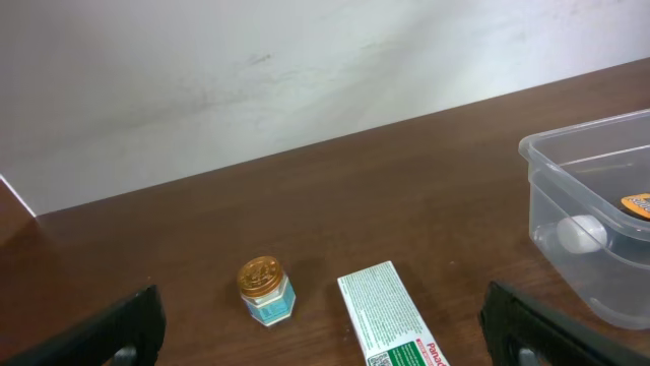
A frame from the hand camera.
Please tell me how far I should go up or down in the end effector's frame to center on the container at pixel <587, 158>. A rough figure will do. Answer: The up/down move of the end effector in its own frame that lines it up with the container at pixel <587, 158> is 3 cm down.
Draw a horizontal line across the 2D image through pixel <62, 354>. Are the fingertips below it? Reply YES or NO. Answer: NO.
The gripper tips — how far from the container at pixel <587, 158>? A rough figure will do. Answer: The gap from the gripper tips to the container at pixel <587, 158> is around 30 cm.
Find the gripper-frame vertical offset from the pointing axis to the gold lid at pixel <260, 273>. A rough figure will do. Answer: The up/down move of the end effector in its own frame that lines it up with the gold lid at pixel <260, 273> is 12 cm down.
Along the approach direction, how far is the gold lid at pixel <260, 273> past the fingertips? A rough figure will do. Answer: The fingertips would come level with the gold lid at pixel <260, 273> after a forward move of 15 cm.
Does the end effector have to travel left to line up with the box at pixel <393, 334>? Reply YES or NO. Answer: NO
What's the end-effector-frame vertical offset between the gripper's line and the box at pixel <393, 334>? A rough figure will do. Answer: From the hand camera's perspective, the box at pixel <393, 334> is offset from the gripper centerline by 12 cm down.
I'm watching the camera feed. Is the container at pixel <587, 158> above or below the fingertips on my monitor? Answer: The container at pixel <587, 158> appears above the fingertips in the camera image.
